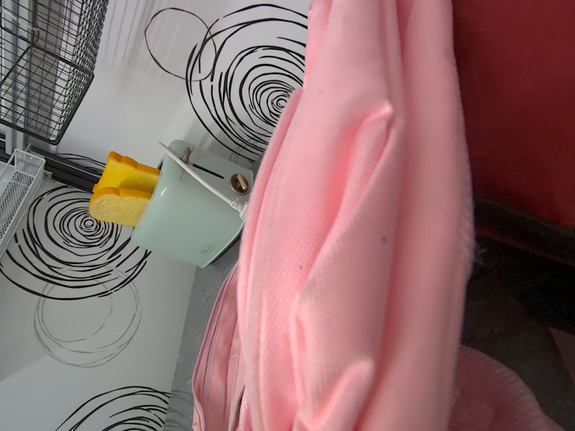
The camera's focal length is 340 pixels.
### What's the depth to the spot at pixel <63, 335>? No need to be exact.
~65 centimetres

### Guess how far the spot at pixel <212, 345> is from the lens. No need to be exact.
~41 centimetres

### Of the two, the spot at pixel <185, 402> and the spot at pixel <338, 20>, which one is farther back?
the spot at pixel <185, 402>

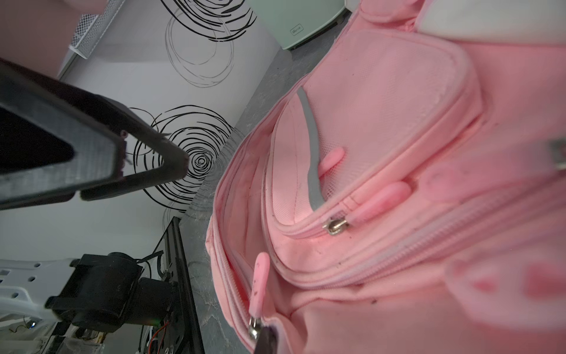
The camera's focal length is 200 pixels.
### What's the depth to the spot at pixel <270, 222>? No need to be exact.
~16 centimetres

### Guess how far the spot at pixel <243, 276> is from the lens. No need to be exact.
~14 centimetres

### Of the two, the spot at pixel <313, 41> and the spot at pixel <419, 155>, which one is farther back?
the spot at pixel <313, 41>

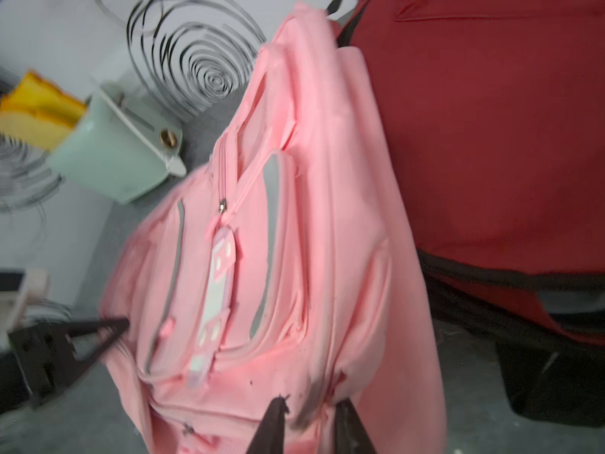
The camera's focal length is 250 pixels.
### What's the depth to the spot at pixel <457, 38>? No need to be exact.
~20 centimetres

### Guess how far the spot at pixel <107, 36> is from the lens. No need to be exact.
~55 centimetres

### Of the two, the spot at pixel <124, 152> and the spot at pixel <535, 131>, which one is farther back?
the spot at pixel <124, 152>

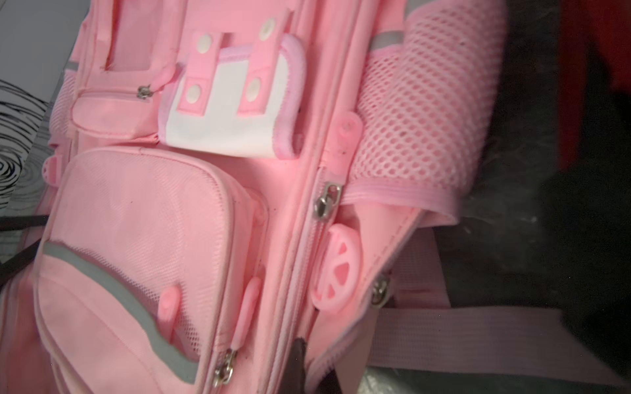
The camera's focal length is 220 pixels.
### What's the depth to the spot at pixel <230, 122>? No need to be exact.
~11 centimetres

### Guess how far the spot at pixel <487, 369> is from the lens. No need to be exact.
~11 centimetres

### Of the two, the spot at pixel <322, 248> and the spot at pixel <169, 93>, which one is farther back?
the spot at pixel <169, 93>

